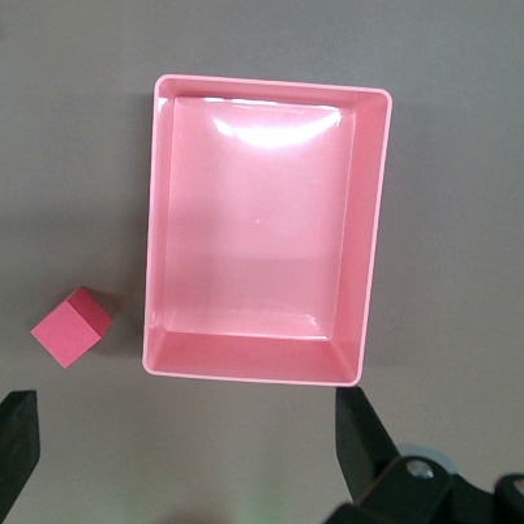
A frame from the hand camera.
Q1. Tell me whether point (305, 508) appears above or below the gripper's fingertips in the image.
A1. below

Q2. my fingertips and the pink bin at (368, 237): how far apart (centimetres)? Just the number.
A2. 42.1

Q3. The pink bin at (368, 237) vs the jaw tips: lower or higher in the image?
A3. higher

